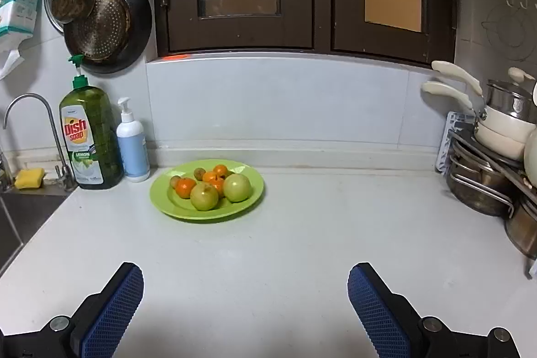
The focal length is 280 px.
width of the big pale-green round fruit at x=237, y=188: 4.9 cm.
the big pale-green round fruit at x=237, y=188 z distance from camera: 48.7 cm.
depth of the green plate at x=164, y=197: 52.1 cm.
